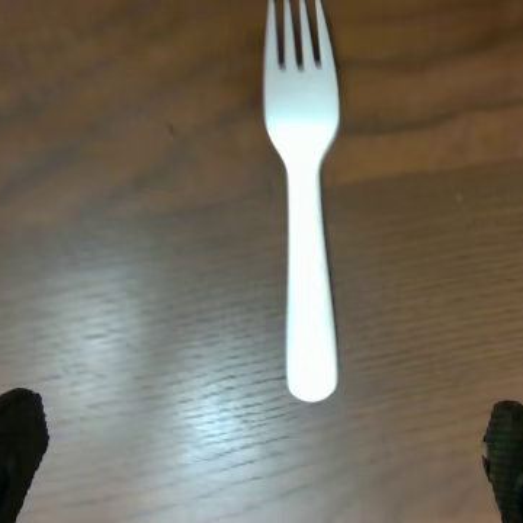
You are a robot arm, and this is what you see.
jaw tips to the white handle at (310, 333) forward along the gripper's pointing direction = 3.8 inches
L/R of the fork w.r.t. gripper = right
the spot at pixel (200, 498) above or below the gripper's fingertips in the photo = below
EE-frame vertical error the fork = up: 2.3 inches
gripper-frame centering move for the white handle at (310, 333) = right: 0.8 inches, down: 1.6 inches
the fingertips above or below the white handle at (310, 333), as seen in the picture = below
